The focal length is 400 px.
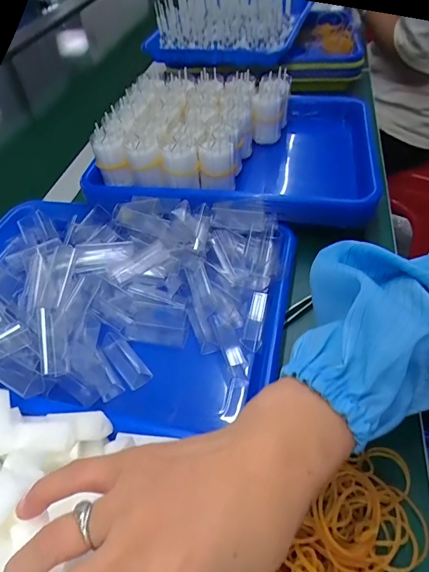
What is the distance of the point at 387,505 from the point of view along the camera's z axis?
25.9 centimetres

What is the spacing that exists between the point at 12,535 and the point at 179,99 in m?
0.482

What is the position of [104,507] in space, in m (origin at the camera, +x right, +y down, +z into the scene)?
(-0.051, 0.102, 0.184)

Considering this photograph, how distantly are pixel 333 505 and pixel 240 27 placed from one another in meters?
0.760

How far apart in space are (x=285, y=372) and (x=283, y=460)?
2.03 inches

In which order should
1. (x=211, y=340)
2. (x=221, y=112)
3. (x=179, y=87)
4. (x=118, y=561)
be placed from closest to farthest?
1. (x=118, y=561)
2. (x=211, y=340)
3. (x=221, y=112)
4. (x=179, y=87)

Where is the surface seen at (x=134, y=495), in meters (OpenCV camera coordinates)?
(-0.036, 0.095, 0.180)

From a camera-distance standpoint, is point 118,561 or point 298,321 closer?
point 118,561

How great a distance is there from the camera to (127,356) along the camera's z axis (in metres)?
0.339

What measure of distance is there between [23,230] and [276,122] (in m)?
0.343

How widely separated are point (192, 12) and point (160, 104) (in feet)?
1.105

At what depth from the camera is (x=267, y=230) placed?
16.31 inches

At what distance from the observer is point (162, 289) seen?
0.376m

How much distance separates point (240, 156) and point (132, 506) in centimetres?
42.3

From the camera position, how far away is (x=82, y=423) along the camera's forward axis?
0.264 m

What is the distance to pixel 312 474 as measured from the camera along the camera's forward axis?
0.628ft

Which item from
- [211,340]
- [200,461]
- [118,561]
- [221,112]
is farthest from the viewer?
[221,112]

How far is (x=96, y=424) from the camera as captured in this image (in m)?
0.267

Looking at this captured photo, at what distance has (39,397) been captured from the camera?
0.301 meters

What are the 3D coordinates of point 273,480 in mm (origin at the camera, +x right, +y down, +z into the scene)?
(28, 91, 186)

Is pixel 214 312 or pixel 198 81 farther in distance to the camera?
pixel 198 81

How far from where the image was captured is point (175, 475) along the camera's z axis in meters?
0.188

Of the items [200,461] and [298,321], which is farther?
[298,321]
